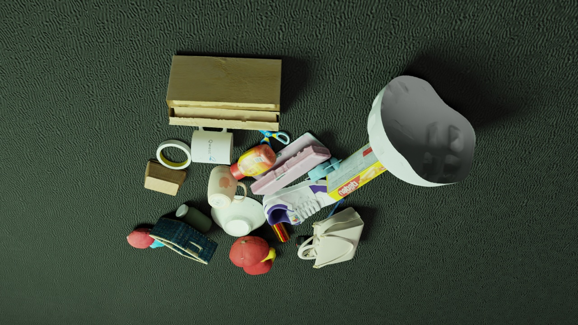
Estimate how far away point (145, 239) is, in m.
1.335
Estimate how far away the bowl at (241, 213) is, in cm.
129.5
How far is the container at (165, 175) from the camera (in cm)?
117.1
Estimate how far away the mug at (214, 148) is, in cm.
107.2
